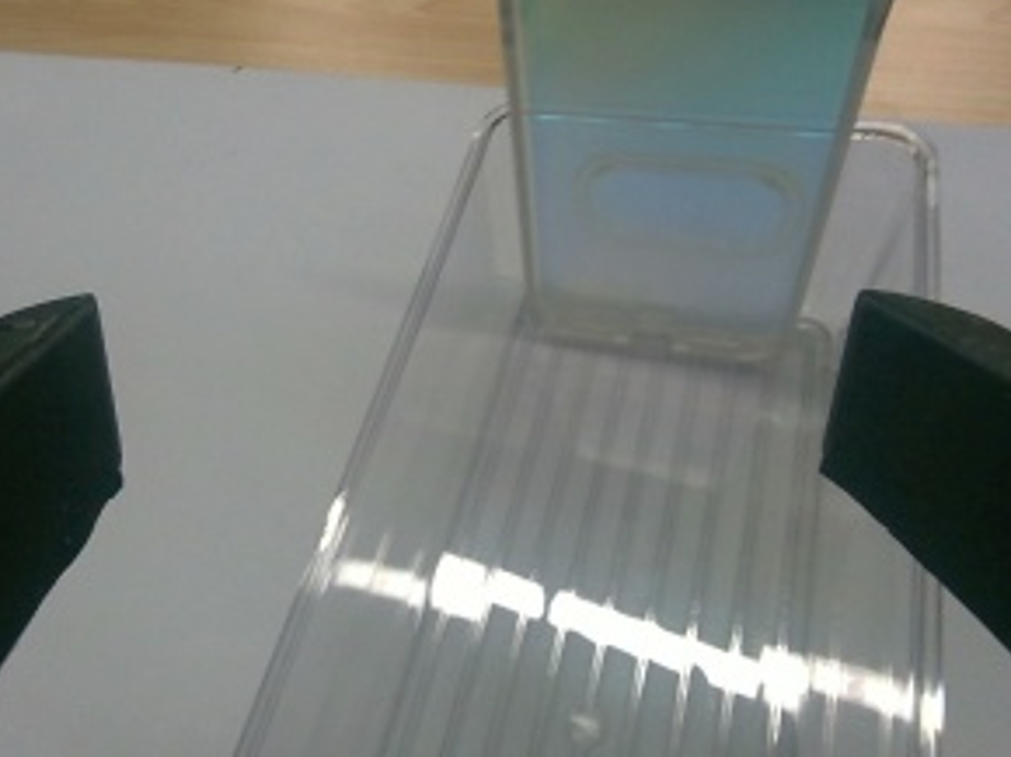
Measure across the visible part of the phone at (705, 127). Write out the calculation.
True size ≈ 7.5 cm
Edge pixels: (514, 127), (852, 127)
Size in the image = 852 − 514 = 338 px
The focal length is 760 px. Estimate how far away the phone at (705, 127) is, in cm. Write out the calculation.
Depth = focal length × true size / size in the image = 760 × 7.5 / 338 = 16.9 cm
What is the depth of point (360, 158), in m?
0.299
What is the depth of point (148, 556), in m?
0.225
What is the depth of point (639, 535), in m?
0.196
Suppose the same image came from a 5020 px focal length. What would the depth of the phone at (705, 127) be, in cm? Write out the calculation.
Depth = focal length × true size / size in the image = 5020 × 7.5 / 338 = 111.4 cm
